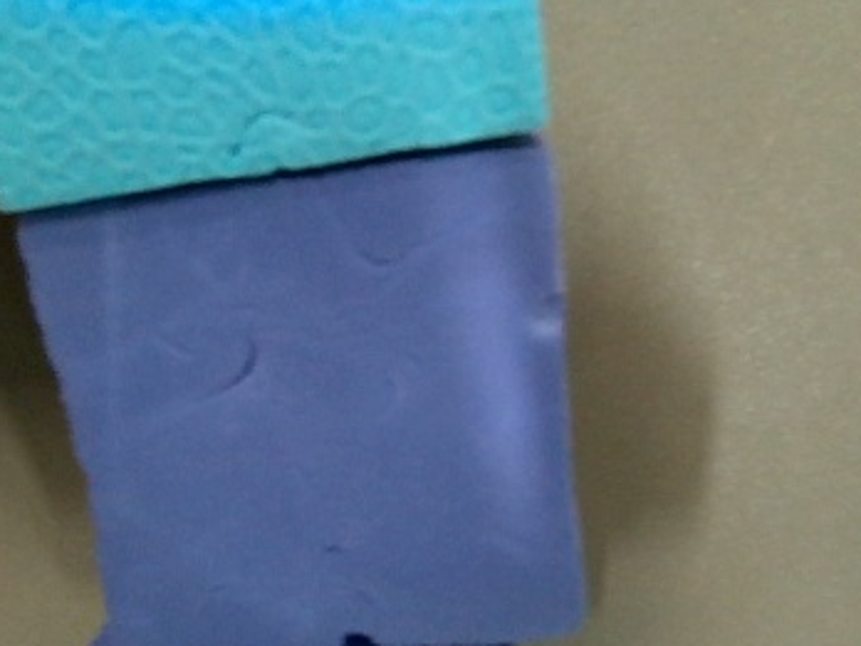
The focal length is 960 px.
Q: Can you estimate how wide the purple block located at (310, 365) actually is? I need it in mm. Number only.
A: 57
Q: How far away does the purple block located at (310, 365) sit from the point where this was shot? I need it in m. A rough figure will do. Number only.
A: 0.11
